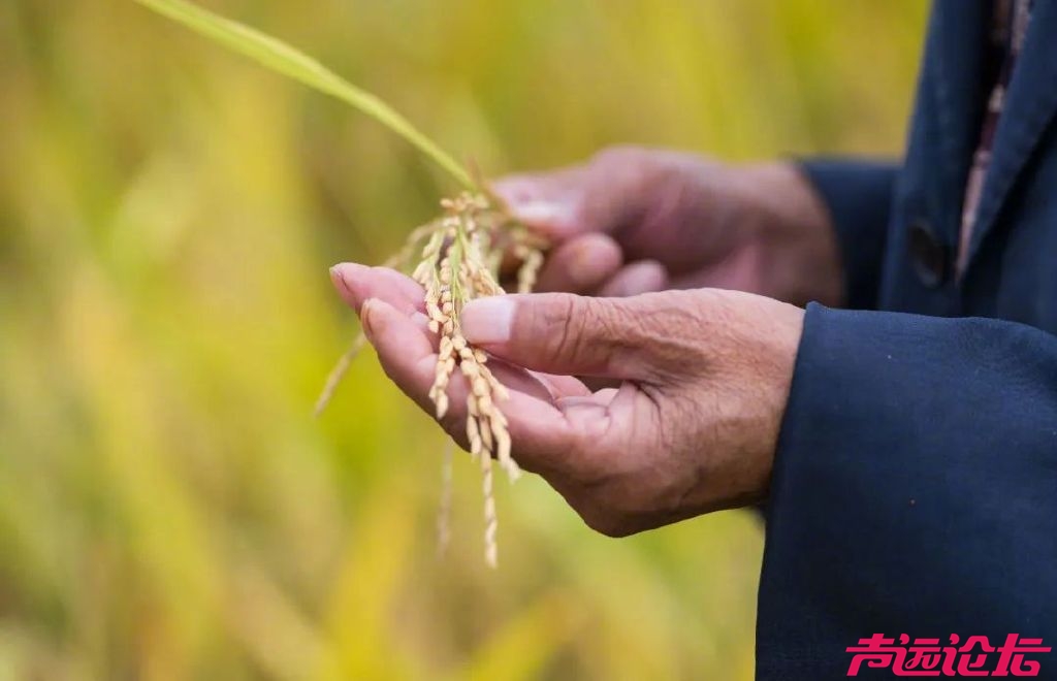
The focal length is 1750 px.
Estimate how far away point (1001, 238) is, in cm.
69.7
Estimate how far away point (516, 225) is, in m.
0.804
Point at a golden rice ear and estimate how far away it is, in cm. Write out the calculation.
Position in the image: (444, 301)
Edge pixels: (463, 193), (488, 563)
Span in pixels = √((488 - 463)² + (563 - 193)²) = 371 px
True span ≈ 13.5 cm
Distance = focal length · true span / span in pixels = 1750 · 13.5 / 371 = 63.7 cm
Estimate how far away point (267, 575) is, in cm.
91.9
